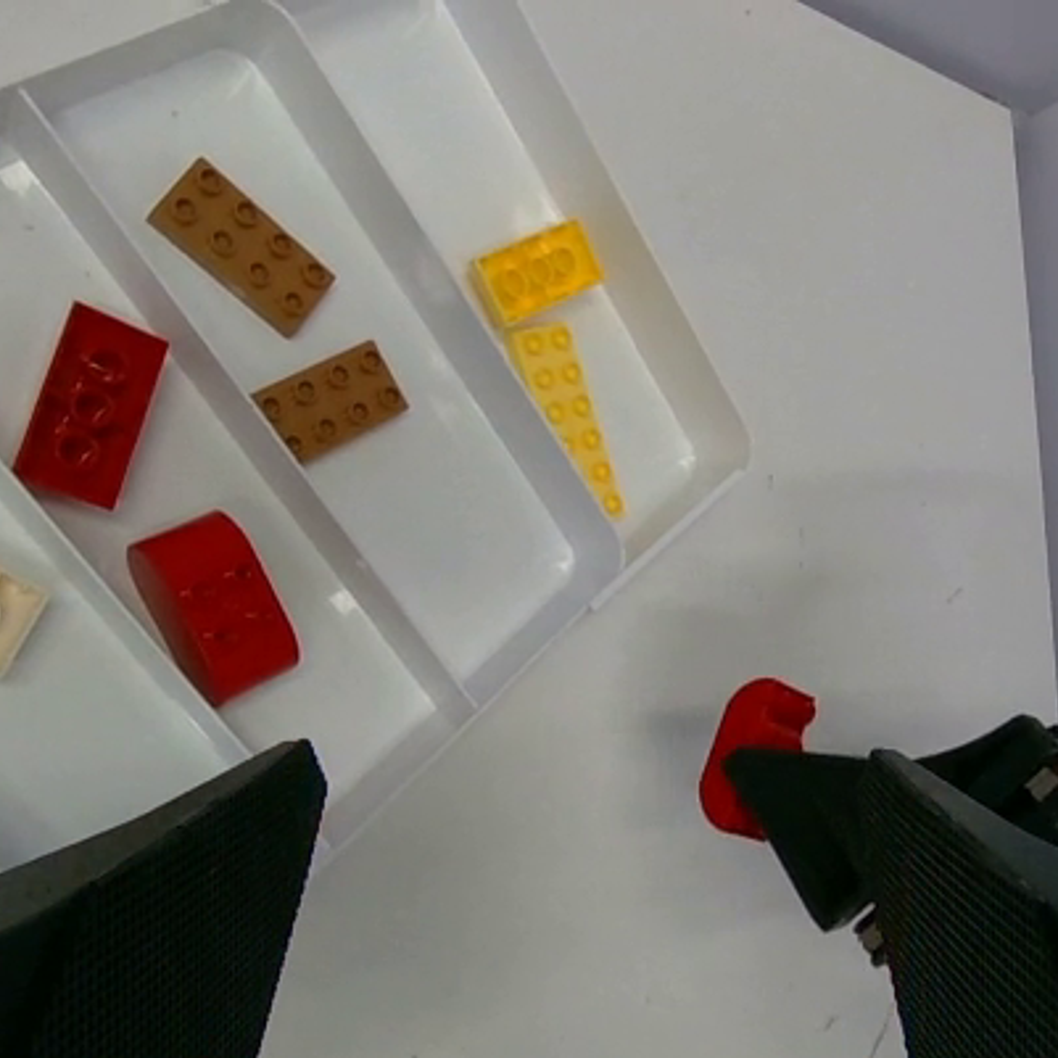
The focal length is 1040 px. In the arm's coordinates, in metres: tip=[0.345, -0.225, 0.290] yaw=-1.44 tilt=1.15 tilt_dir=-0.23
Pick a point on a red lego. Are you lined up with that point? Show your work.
Red lego: at (718, 787)
Where the gripper would land if lowered vertically: (131, 768)
Error right in the image ≈ 0.184 m
Error up in the image ≈ -0.003 m
Image right, in the arm's axes = (cos(yaw), sin(yaw)) = (cos(-1.44), sin(-1.44)) = (0.130, -0.991)
Image up, in the arm's axes = (-sin(yaw), cos(yaw)) = (0.991, 0.130)
Move = error right × image right + error up × image up = 0.184 × (0.130, -0.991) + (-0.003) × (0.991, 0.130) = (0.021, -0.183) m
Target = tip + move = (0.345, -0.225) + (0.021, -0.183) = (0.366, -0.408) m
Distance to move = √(0.021² + (-0.183)²) = 0.184 m
Lined up (within 0.02 m)? 0.184 ≥ 0.02, so no
